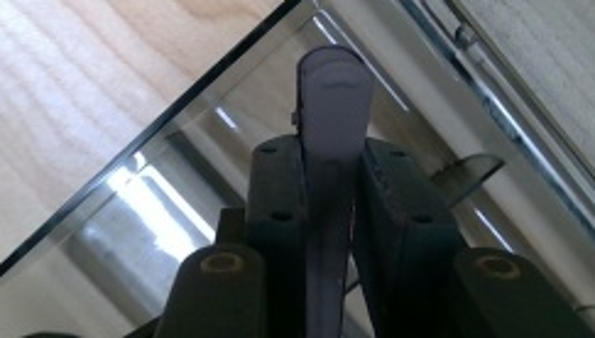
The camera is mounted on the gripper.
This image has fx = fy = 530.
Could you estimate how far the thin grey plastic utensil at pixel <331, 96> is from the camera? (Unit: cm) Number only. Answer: 9.0
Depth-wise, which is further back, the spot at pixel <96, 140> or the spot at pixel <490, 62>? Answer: spot at pixel <96, 140>
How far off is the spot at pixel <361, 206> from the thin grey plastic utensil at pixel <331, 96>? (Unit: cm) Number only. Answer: 2.0
